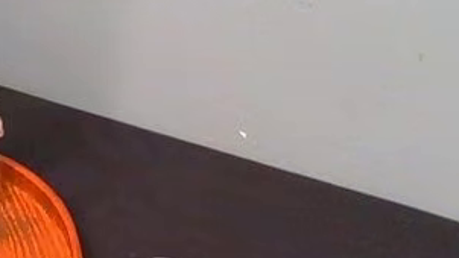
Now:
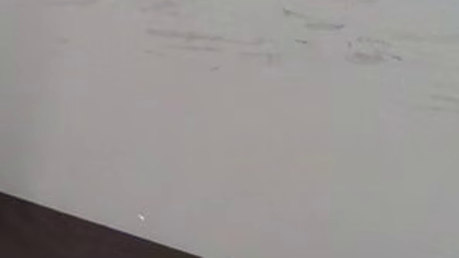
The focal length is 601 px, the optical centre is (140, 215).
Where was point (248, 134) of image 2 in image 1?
[377, 25]
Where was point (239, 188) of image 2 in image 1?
[363, 95]
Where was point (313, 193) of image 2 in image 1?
out of view
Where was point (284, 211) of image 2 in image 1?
[423, 122]
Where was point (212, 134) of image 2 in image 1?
[329, 28]
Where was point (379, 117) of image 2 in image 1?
out of view
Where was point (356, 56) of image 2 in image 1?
out of view
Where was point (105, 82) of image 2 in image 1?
out of view
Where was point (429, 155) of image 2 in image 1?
out of view
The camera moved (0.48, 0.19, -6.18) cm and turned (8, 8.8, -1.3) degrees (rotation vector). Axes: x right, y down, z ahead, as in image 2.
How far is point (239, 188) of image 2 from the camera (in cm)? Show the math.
Same point in image 1: (363, 95)
Lens distortion: small
With the camera's turn undone = (363, 95) rotated by (-8, -8.8, 1.3) degrees = (262, 188)
Shift in x = 262 - 239 = 23 px
Pixels from centre = 262 - 140 = 122 px
Depth = (focal length * move right - pixels from centre * move ahead) / shift = (601 * 0.48 - 122 * (-6.18)) / 23 = (288.48 - (-753.96)) / 23 = 1042.44 / 23 = 45.3 cm
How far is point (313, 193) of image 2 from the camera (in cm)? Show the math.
Same point in image 1: out of view, so can't triangulate
Estimated depth ~ 41.7 cm
